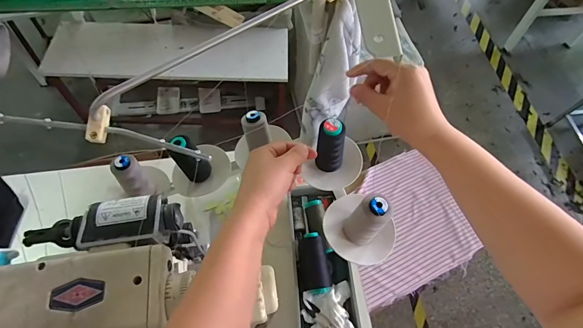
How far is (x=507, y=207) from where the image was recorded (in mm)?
353

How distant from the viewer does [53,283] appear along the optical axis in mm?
394

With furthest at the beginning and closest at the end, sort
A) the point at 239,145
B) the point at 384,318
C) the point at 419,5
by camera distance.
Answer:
the point at 419,5 > the point at 384,318 > the point at 239,145

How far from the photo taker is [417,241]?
1.110 metres

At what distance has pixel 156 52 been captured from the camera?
1441mm

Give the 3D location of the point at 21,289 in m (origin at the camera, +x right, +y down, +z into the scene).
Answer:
(-0.301, 0.139, 0.388)

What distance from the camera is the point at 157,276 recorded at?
399mm

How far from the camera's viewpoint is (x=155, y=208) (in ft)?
1.541

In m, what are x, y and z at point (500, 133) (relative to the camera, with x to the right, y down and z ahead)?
(1.092, -0.161, 1.813)

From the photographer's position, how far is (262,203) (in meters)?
0.376

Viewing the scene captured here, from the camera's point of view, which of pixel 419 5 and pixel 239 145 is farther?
pixel 419 5

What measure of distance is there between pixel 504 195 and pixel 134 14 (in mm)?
1589

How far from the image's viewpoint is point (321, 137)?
56.5cm

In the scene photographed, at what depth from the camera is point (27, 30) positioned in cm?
163.4

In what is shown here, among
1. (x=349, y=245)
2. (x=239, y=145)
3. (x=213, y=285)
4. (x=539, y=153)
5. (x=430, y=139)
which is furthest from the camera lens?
(x=539, y=153)

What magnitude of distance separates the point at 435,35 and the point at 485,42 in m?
0.295

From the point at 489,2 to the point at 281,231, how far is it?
228.7 centimetres

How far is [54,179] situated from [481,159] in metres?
0.807

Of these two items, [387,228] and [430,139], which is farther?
[387,228]

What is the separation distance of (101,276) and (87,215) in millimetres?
111

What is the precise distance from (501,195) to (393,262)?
0.783 meters

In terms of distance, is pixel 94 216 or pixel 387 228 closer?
pixel 94 216

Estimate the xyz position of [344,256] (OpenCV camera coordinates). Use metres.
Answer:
(0.084, 0.146, 0.551)
